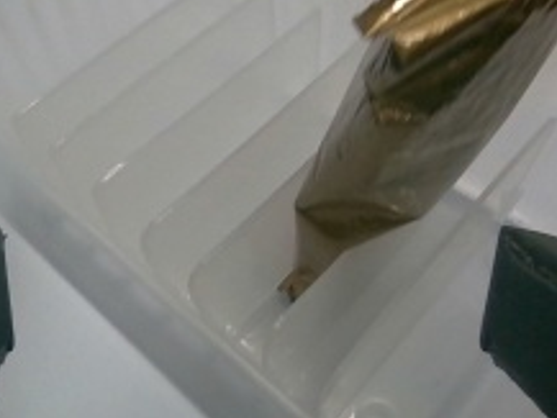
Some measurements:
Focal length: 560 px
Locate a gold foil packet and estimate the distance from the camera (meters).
x=437, y=83, 0.098 m
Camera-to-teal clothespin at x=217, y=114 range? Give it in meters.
Not in this picture.
